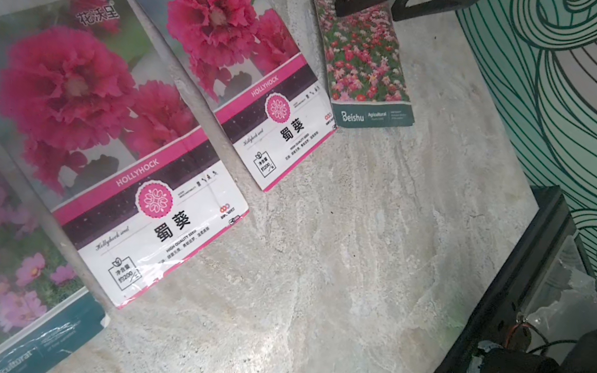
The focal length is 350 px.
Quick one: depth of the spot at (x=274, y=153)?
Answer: That's 0.294 metres.
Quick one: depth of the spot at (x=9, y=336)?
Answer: That's 0.176 metres.
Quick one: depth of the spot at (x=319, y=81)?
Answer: That's 0.333 metres.
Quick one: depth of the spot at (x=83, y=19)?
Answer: That's 0.231 metres.
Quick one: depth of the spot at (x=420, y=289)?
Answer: That's 0.361 metres.
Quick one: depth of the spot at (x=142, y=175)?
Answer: That's 0.232 metres.
